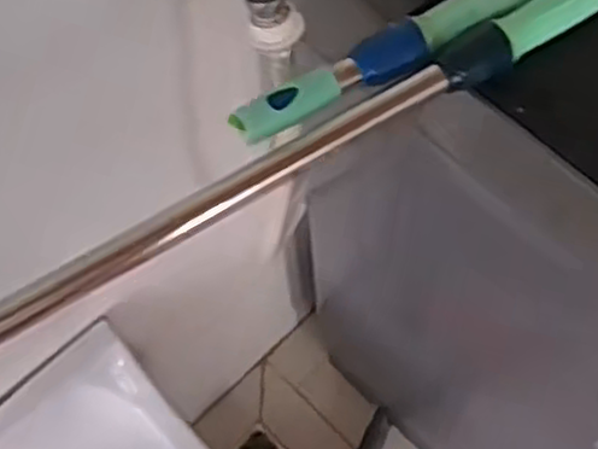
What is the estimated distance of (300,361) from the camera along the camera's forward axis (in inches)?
55.62

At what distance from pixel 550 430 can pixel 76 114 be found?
2.828 ft

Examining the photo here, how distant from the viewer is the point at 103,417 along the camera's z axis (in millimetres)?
972

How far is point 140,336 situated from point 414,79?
23.62 inches

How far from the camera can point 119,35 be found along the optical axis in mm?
751

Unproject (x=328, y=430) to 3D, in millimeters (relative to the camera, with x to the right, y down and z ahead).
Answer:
(50, 305, 1363)

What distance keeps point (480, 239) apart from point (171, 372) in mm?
499

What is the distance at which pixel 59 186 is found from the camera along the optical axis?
0.797 meters

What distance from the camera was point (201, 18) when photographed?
758 mm

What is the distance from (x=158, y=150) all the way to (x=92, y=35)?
125 mm

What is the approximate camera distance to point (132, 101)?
0.784 metres

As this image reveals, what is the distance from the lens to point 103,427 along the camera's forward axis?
97.7cm

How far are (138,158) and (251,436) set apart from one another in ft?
2.247

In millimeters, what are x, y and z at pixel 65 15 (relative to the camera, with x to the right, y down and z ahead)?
(-192, -176, 725)

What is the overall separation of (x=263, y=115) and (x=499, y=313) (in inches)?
35.10

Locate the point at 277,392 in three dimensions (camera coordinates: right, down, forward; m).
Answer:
(-0.028, 0.256, 1.406)

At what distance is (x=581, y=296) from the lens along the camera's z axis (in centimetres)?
128.6

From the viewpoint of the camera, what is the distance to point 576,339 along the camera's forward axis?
4.233 feet
